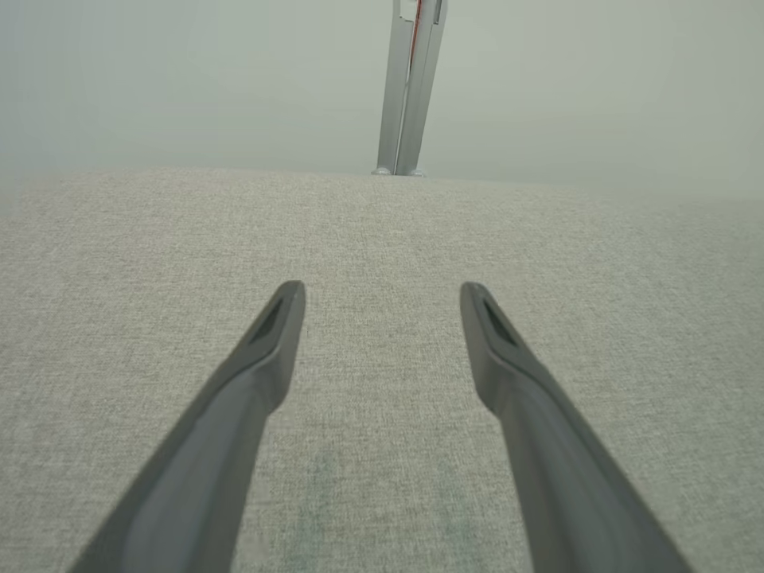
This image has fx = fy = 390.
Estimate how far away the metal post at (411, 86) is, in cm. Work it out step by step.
True size ≈ 7.4 cm
Opposite edges: (385, 84), (432, 89)
Size in pixels = √((432 − 385)² + (89 − 84)²) = 47 px
Distance = focal length × true size ÷ size in pixels = 390 × 7.4 ÷ 47 = 61.4 cm
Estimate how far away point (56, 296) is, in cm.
20.5
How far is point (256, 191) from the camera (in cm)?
31.7
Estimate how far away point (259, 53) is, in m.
0.55
